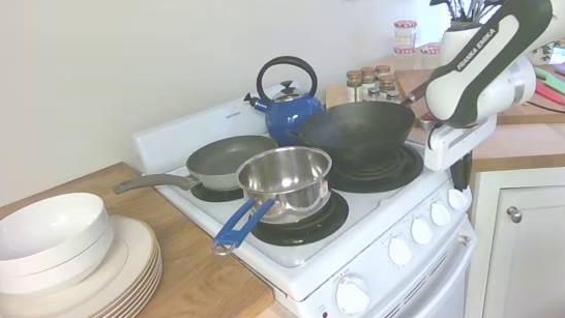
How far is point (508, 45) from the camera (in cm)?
50.2
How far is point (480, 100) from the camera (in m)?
0.589
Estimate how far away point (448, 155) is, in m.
0.753
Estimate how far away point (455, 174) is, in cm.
83.0
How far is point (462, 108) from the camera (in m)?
0.591
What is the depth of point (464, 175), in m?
0.826
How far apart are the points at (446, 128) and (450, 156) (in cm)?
5.5
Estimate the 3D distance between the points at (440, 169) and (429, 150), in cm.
4.0
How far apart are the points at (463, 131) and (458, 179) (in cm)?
12.3
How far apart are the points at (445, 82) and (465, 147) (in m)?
0.233
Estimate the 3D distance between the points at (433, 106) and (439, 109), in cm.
1.4
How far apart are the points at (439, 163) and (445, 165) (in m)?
0.022
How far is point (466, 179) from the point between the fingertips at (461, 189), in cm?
3.0
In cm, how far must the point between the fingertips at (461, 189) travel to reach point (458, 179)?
3.6
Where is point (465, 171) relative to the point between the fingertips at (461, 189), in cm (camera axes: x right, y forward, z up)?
-0.2, -3.1, 4.1
